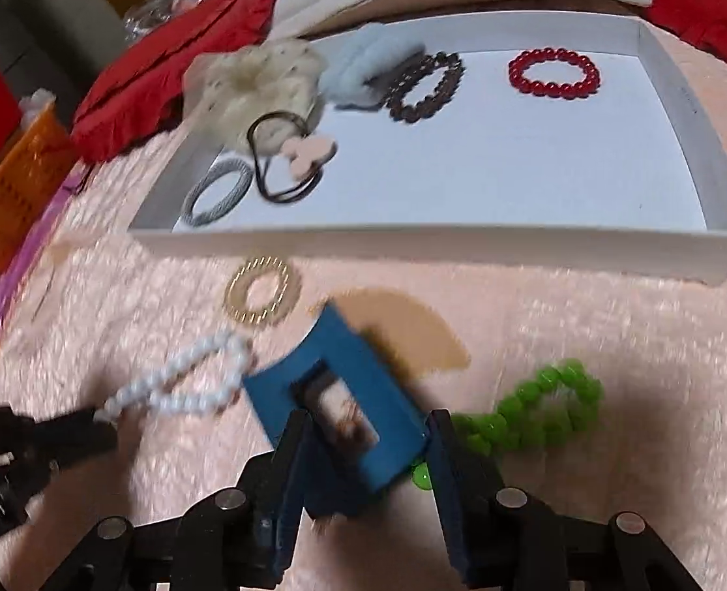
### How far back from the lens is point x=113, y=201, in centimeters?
35.4 cm

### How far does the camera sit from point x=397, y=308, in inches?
6.7 in

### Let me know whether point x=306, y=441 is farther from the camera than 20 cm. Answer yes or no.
no

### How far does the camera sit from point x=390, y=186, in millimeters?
209 mm

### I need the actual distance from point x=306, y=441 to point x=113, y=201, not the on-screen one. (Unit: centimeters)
37.7 cm

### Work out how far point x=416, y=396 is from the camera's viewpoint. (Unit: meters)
0.147 m

